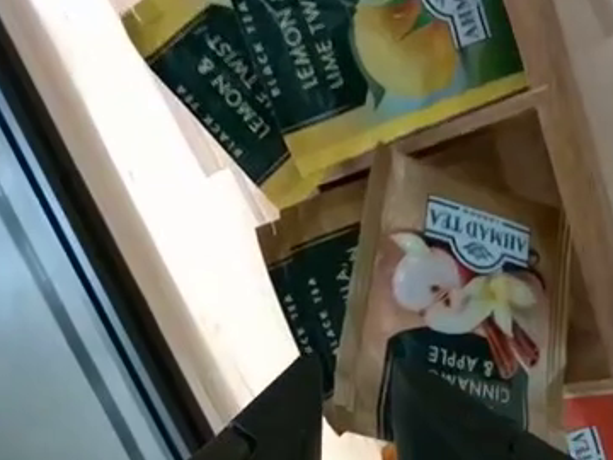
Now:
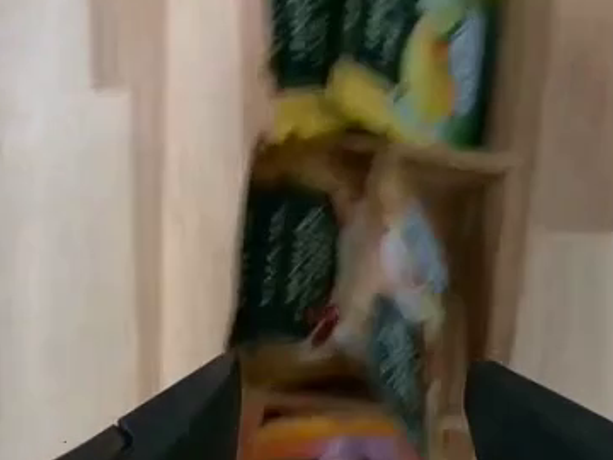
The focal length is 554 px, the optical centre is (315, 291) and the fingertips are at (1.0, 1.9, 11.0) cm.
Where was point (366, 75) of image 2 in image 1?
[328, 123]
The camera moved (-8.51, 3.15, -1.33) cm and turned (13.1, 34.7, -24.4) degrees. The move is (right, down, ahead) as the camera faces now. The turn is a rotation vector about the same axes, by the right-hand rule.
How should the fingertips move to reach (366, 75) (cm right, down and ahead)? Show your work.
In image 1: (328, 123)
Lens distortion: small
With the camera's turn undone = (328, 123) rotated by (-13.1, -34.7, 24.4) degrees = (24, 185)
Parallax in x = 24 - 366 = -342 px
Pixels from centre = 24 - 315 = -291 px
Depth = (focal length · move right - pixels from centre · move ahead) / parallax = (554 · (-8.51) - (-291) · (-1.33)) / (-342) = (-4714.54 - 387.03) / (-342) = -5101.57 / (-342) = 14.9 cm
Right of the camera = (x - centre x) · depth / focal length = (366 - 315) · 14.9 / 554 = 1.4 cm
Down from the camera = (y - centre y) · depth / focal length = (75 - 291) · 14.9 / 554 = -5.8 cm
Offset = (right, down, depth) - fingertips = (1.4, -5.8, 14.9) - (1.0, 1.9, 11.0) = (0.4, -7.7, 3.9) cm
Between the fingers? no
